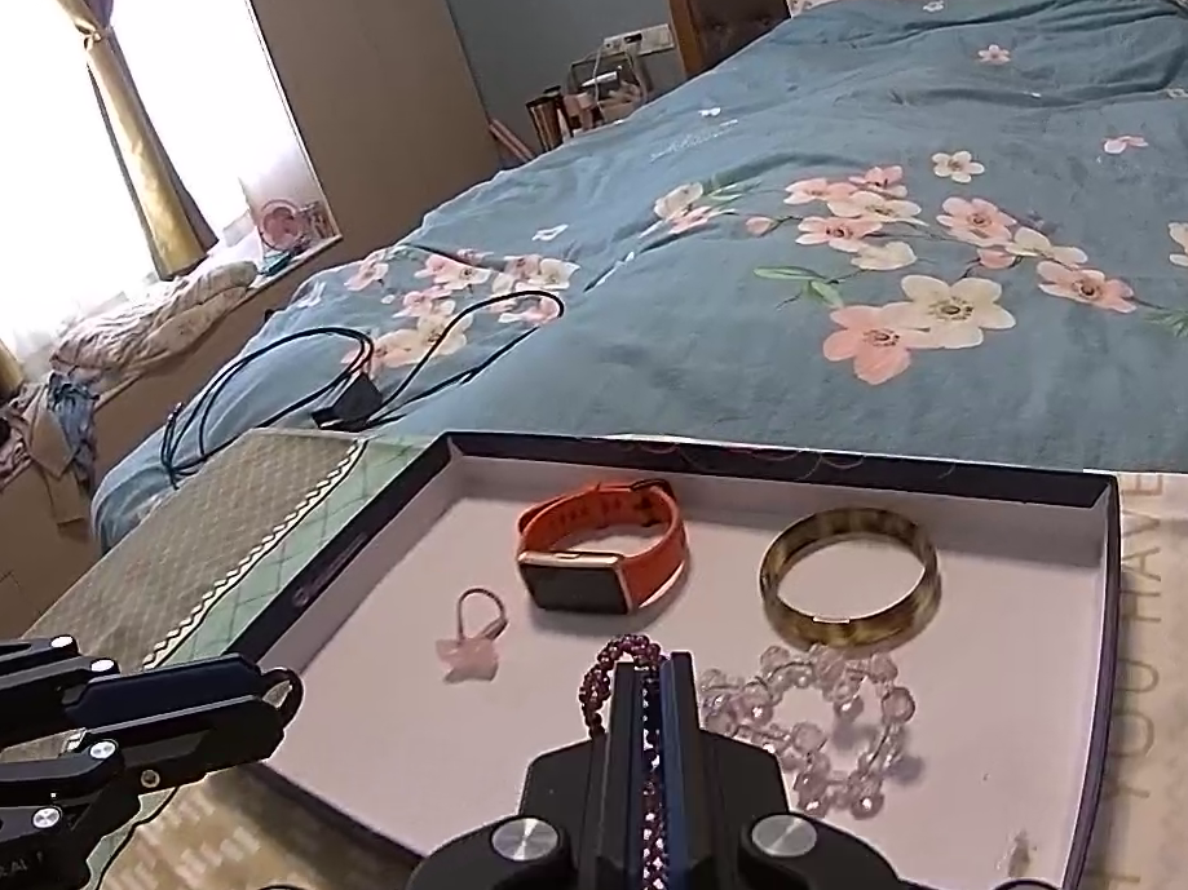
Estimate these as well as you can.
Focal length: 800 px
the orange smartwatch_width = 0.06m.
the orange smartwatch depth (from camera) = 0.28m.
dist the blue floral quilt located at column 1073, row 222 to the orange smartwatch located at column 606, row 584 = 0.65m.
